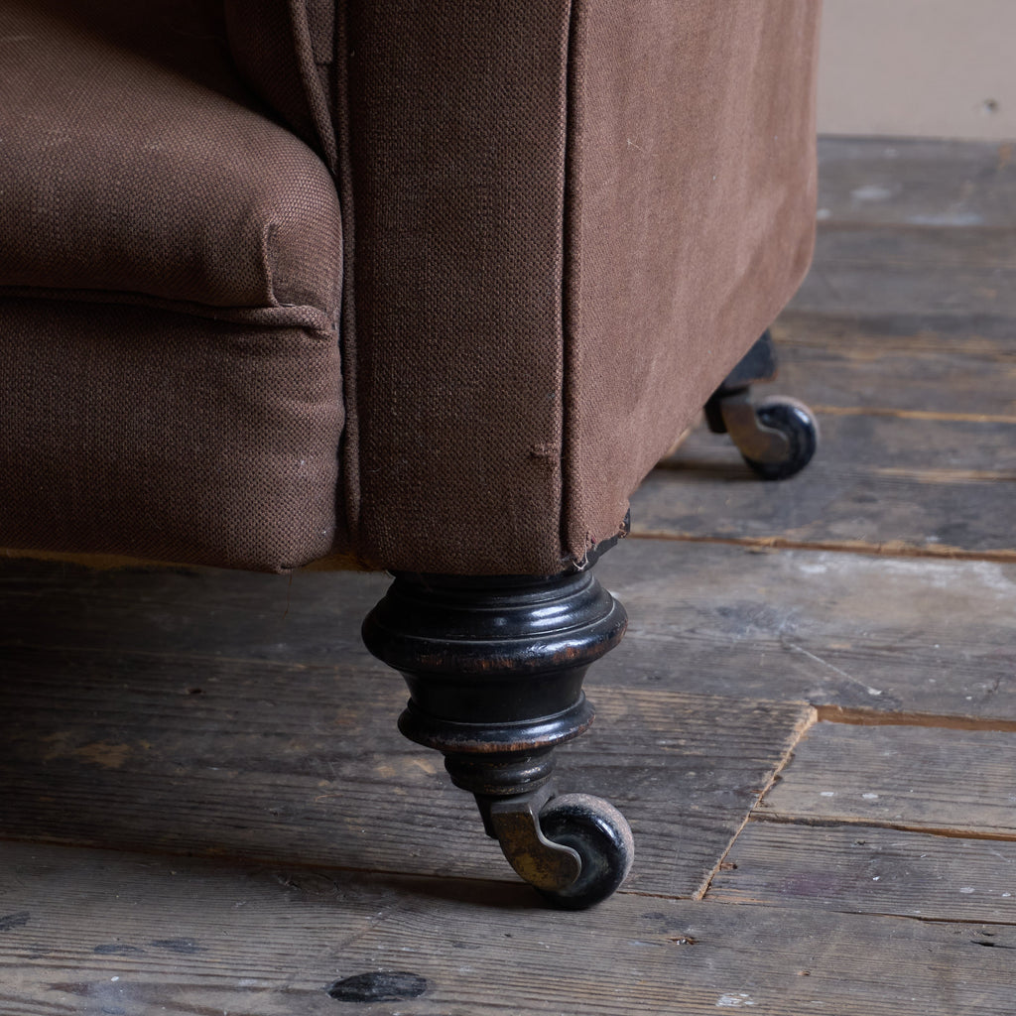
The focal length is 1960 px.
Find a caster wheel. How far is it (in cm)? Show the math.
Pixel: (590, 847)
Endpoints: (581, 794), (596, 902)
Span in the image = √((596 - 581)² + (902 - 794)²) = 109 px
Actual span ≈ 4.2 cm
Depth = focal length · actual span / span in the image = 1960 · 4.2 / 109 = 75.5 cm
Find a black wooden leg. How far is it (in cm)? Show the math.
Pixel: (512, 709)
Endpoints: (448, 575), (588, 904)
Span in the image = √((588 - 448)² + (904 - 575)²) = 358 px
Actual span ≈ 13.4 cm
Depth = focal length · actual span / span in the image = 1960 · 13.4 / 358 = 73.4 cm
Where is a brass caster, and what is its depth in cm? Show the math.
Pixel: (565, 845)
Endpoints: (490, 811), (627, 874)
Span in the image = √((627 - 490)² + (874 - 811)²) = 151 px
Actual span ≈ 5.8 cm
Depth = focal length · actual span / span in the image = 1960 · 5.8 / 151 = 75.3 cm
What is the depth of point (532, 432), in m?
0.684
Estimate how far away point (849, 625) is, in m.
1.023
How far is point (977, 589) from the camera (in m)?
1.070
